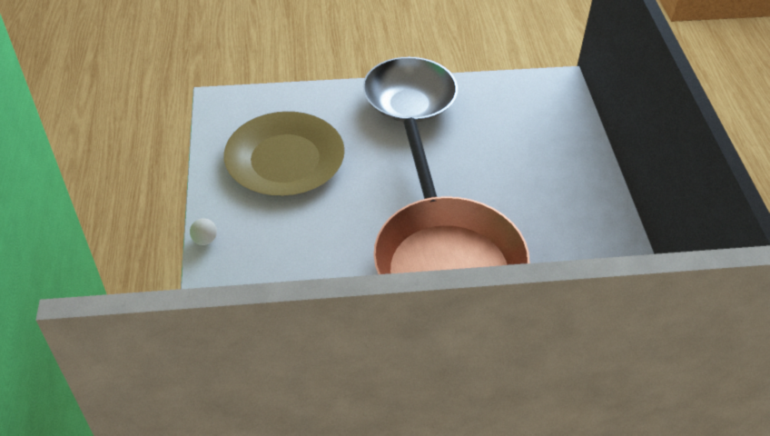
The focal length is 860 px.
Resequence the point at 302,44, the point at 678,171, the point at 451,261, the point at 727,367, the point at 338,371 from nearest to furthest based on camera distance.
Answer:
the point at 338,371 < the point at 727,367 < the point at 678,171 < the point at 451,261 < the point at 302,44

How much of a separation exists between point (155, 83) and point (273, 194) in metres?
1.738

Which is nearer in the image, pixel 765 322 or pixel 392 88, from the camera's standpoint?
pixel 765 322

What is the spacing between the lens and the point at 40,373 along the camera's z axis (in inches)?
62.10

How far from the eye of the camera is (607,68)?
154.6cm

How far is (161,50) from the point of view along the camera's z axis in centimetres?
312.7

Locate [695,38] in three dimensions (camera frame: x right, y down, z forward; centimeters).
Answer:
(115.9, -67.0, 322.3)

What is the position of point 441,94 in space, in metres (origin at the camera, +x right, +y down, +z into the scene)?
(0.107, -0.233, 1.623)

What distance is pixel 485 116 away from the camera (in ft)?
5.263

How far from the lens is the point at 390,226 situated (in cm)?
137.4

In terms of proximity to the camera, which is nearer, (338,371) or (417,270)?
(338,371)

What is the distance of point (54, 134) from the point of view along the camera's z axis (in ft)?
9.269

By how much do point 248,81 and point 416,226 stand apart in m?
1.768

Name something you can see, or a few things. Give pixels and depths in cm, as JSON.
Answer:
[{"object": "bowl", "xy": [409, 88], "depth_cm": 164.7}]

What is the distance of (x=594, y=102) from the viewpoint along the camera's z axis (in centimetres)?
163.2

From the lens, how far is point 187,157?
108.87 inches

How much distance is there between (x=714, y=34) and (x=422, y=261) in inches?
91.96

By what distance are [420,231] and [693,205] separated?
423 mm
